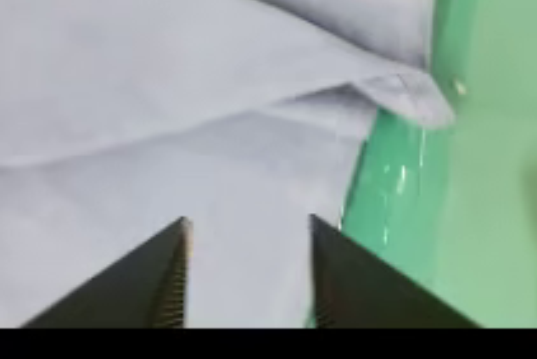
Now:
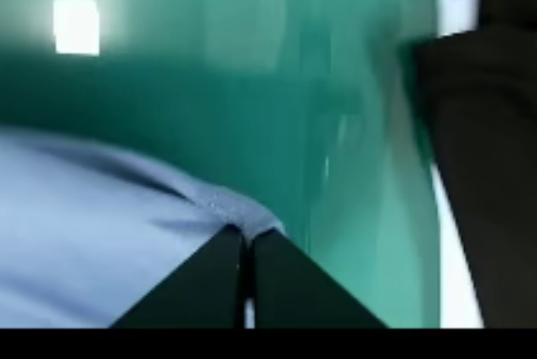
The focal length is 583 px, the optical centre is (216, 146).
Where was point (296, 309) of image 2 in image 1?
on the gripper
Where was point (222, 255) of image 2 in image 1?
on the gripper
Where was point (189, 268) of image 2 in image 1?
on the gripper
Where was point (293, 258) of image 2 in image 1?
on the gripper
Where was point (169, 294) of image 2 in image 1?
on the gripper
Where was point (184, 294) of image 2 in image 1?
on the gripper
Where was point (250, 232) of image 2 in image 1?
on the gripper
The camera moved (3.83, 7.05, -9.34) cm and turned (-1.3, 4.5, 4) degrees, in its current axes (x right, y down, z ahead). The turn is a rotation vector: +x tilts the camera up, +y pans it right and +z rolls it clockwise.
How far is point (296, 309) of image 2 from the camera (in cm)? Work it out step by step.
Match in image 1: it moves with the camera, so can't triangulate
Depth by eye ~ 11.2 cm
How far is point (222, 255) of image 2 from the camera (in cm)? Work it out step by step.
Match in image 1: it moves with the camera, so can't triangulate
Depth by eye ~ 13.8 cm
